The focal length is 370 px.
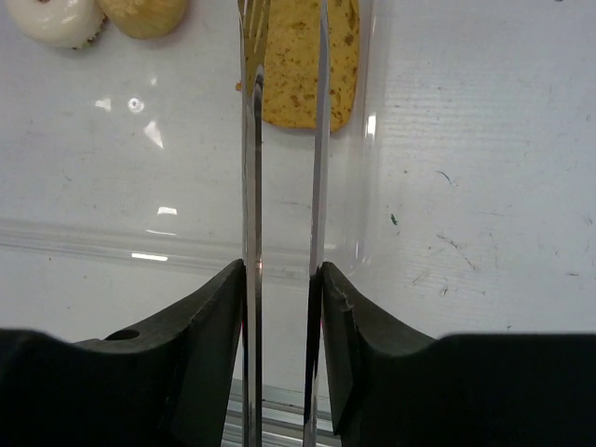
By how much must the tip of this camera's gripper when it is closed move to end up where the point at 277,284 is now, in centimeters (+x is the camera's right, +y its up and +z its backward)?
(-1.0, -2.7, -14.0)

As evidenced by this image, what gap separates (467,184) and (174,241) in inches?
8.98

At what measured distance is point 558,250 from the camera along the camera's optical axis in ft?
0.800

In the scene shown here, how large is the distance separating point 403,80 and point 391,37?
0.029 meters

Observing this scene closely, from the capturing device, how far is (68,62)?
29.1 cm

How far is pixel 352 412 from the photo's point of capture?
0.068 metres

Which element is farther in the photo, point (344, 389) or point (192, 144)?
point (192, 144)

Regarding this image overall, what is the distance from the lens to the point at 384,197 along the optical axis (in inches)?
10.28

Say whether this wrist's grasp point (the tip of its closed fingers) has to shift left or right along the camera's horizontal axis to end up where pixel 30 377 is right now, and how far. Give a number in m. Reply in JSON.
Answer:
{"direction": "left", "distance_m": 0.020}

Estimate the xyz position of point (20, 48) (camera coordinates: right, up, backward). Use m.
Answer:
(-0.229, 0.149, -0.298)

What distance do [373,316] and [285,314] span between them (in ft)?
0.692

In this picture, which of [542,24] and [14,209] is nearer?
[542,24]

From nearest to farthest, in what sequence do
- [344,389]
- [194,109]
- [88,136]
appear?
1. [344,389]
2. [194,109]
3. [88,136]

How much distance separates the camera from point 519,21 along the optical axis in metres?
0.226

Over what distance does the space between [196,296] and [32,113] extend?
12.08 inches

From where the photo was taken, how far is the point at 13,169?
0.320 metres

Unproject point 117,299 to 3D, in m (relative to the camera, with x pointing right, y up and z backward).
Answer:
(-0.161, -0.063, -0.322)

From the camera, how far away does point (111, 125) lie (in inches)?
11.57

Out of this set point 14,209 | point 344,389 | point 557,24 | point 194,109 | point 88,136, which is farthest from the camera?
point 14,209

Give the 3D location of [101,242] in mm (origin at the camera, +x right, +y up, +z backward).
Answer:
(-172, -12, -315)

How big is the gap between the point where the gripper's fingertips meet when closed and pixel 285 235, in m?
0.132

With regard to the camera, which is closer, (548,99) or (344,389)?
(344,389)

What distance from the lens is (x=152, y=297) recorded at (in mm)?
315

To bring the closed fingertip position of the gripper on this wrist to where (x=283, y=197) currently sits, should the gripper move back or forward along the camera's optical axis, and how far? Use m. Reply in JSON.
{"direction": "forward", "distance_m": 0.126}

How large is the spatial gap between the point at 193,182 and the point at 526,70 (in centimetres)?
24.5

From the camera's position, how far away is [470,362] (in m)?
0.032

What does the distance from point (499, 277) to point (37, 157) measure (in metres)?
0.385
